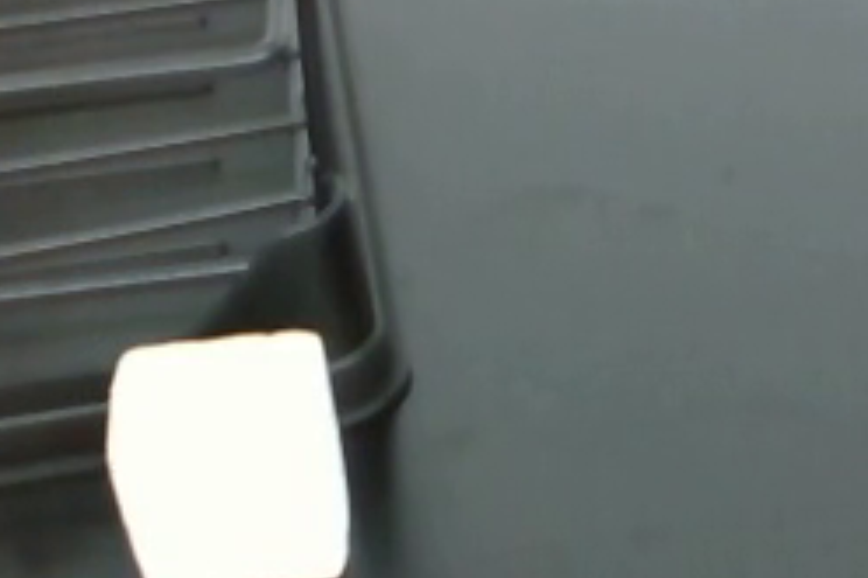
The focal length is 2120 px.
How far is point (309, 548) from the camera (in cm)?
37.0
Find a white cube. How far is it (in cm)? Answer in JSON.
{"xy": [222, 422], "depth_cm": 36.7}
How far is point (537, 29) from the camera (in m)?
0.503
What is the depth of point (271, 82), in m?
0.481
